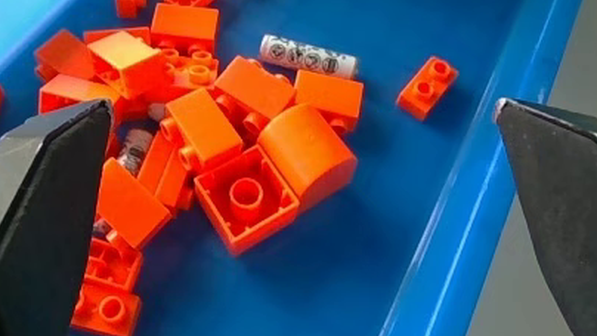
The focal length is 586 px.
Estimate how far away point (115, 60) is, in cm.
22.6
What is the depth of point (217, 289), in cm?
21.2
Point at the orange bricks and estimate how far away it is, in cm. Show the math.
Position in the image: (231, 133)
Opposite edges: (178, 100), (219, 163)
Size in the image = sqrt((219 - 178)^2 + (163 - 100)^2) = 75 px
Actual size ≈ 3.0 cm
Distance from the camera = focal length * actual size / size in the image = 586 * 3.0 / 75 = 23.4 cm
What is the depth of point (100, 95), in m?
0.23
